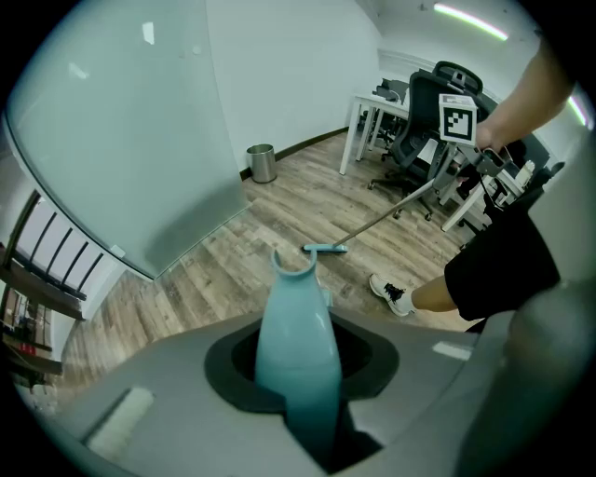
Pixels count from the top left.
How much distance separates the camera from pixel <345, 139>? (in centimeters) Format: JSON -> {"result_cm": 203.7}
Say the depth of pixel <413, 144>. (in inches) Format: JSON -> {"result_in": 28.2}
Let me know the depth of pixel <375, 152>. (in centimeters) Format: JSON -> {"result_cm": 178.3}
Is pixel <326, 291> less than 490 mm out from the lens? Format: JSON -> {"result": false}
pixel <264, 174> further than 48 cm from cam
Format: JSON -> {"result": true}
